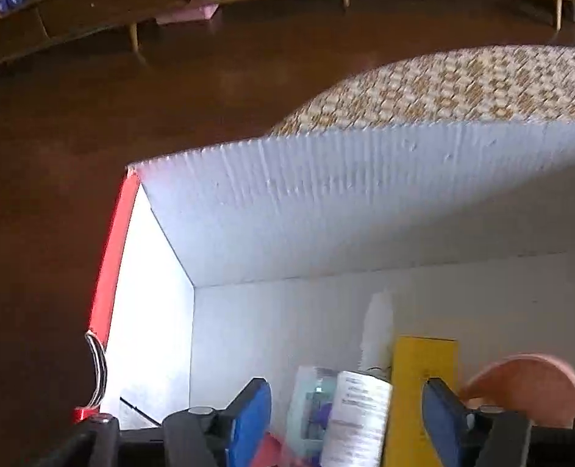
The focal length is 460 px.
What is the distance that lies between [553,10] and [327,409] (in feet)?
5.802

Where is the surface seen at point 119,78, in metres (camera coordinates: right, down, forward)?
(-0.610, -0.559, 1.495)

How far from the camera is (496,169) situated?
0.208 metres

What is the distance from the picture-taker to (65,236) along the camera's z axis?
3.590 ft

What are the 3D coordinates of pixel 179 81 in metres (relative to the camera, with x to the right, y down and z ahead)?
(-0.357, -0.493, 1.398)

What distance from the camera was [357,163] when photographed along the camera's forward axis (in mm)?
210

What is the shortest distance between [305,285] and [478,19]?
1540 mm

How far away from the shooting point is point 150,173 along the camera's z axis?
0.690 ft

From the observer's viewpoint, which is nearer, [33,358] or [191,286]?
[191,286]

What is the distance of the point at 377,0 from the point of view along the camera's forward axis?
1.541 metres

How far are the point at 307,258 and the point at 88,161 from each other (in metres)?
1.179

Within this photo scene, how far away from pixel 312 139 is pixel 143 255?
0.093m

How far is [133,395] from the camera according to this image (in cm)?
17.1

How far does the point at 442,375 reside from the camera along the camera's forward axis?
0.646 feet

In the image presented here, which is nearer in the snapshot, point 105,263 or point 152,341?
point 105,263

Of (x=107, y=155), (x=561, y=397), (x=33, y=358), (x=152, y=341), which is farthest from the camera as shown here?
(x=107, y=155)

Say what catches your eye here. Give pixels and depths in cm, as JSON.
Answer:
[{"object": "white label", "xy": [355, 422], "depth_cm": 16.8}, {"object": "yellow carton", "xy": [407, 417], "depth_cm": 18.7}]

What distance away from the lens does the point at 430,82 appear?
1.285 feet
